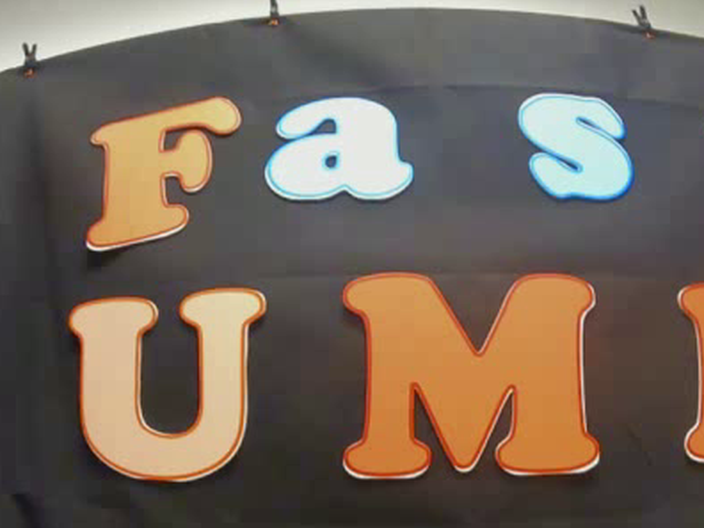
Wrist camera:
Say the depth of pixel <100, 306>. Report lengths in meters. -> 0.808
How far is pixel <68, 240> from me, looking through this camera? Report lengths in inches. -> 34.8
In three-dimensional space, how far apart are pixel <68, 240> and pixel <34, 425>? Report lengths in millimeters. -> 363
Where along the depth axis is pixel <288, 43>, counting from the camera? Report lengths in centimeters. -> 111.1
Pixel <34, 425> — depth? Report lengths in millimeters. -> 737
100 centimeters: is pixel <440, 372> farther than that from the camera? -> No.
